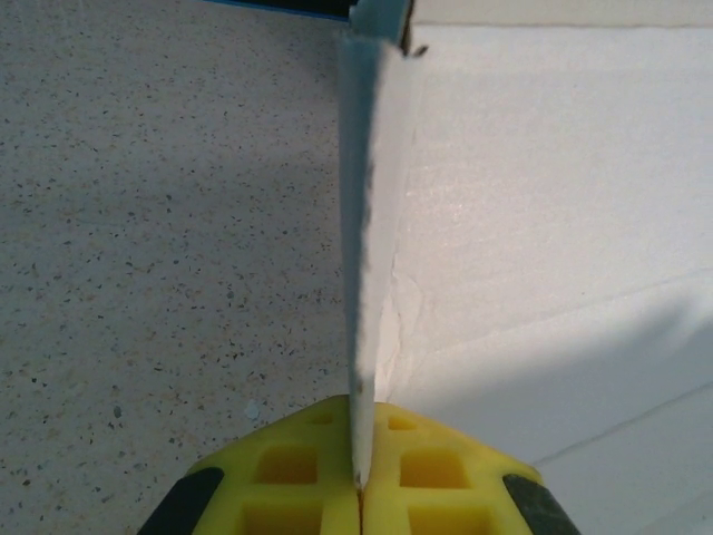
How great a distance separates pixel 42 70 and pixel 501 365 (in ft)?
1.247

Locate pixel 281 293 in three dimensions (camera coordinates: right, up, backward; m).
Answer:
(-0.047, -0.017, -0.273)

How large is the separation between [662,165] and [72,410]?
247mm

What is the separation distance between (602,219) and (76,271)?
10.10 inches

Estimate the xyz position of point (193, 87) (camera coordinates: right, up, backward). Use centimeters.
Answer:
(-13.6, 14.9, -35.9)

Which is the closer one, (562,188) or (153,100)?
(562,188)

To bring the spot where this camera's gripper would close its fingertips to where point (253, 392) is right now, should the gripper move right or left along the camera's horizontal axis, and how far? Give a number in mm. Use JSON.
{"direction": "left", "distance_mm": 57}

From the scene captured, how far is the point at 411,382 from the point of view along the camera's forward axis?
0.341ft

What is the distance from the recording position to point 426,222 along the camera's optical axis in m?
0.080

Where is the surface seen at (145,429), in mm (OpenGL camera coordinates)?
(-102, -78, -207)

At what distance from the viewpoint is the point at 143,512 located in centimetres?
18.9

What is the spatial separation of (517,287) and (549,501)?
5.3 centimetres

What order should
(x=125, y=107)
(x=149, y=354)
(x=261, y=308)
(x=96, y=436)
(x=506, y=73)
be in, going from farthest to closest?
(x=125, y=107)
(x=261, y=308)
(x=149, y=354)
(x=96, y=436)
(x=506, y=73)

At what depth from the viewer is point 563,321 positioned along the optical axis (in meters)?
0.116

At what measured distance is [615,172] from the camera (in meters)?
0.094

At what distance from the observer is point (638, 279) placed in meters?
0.121

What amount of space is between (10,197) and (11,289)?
0.065 metres

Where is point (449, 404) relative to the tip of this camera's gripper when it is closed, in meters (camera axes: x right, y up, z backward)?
(0.023, -0.002, -0.022)

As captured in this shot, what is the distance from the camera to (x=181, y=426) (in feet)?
0.699

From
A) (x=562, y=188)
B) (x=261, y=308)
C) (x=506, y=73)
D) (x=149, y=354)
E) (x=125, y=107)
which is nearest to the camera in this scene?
(x=506, y=73)

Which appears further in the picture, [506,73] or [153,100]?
[153,100]

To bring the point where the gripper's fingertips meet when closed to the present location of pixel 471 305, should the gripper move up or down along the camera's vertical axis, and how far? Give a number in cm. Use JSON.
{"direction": "up", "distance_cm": 2.5}

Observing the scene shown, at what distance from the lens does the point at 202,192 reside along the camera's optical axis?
0.300 m

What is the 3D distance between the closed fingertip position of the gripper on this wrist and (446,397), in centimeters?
3.0

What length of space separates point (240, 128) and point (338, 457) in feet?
1.072

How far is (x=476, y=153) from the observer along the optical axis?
0.076 metres

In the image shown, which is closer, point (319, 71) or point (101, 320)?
point (101, 320)
